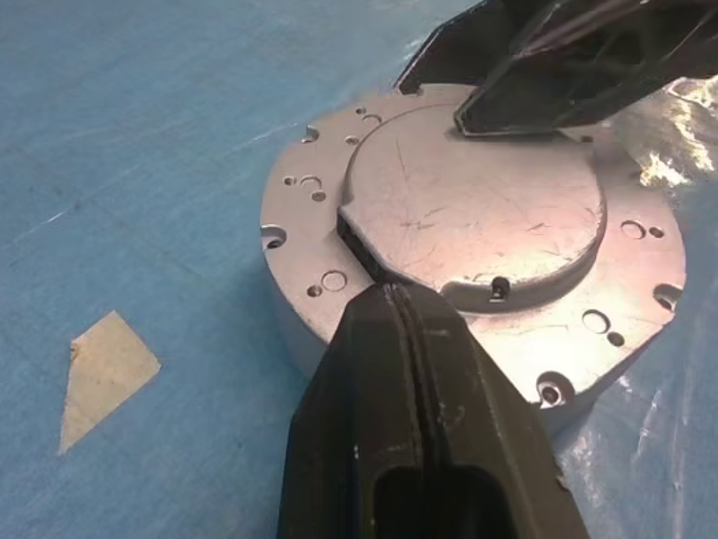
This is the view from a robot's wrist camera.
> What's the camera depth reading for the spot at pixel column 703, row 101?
Approx. 0.228 m.
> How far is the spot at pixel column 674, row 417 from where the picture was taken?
Approx. 0.138 m.
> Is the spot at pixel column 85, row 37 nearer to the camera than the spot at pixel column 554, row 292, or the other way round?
The spot at pixel column 554, row 292.
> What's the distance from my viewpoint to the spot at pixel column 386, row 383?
Approx. 0.068 m.
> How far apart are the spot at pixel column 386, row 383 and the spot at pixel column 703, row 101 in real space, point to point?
Approx. 0.230 m.
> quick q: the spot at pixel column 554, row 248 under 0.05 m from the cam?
Nope.
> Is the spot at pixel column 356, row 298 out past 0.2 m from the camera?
Nope.
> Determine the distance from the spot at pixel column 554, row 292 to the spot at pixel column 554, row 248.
Approx. 0.009 m.
